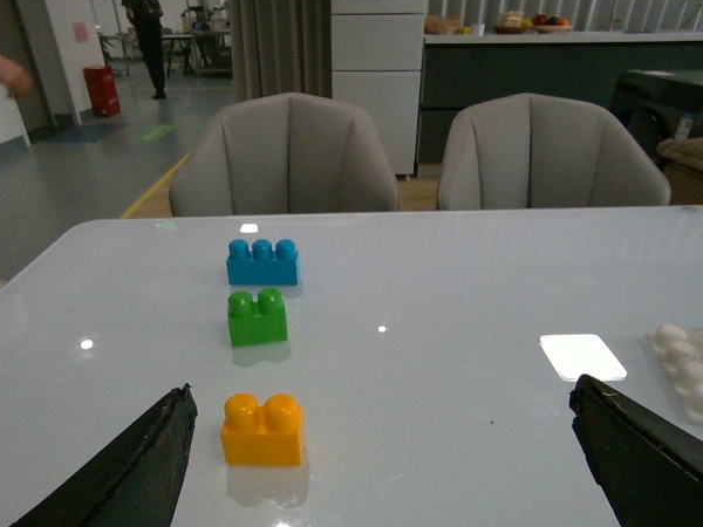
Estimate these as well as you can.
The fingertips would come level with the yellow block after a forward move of 7.2 inches.
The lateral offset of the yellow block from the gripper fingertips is 2.3 inches left.
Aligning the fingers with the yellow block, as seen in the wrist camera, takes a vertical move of 8.4 inches down.
